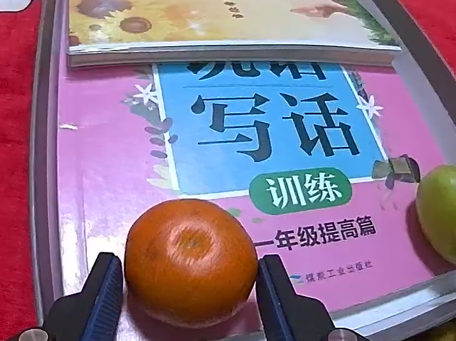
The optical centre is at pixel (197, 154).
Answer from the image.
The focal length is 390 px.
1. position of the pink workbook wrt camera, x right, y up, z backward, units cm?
(3.2, -0.2, -16.9)
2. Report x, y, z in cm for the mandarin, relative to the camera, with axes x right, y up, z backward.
(0.0, -2.6, -10.0)
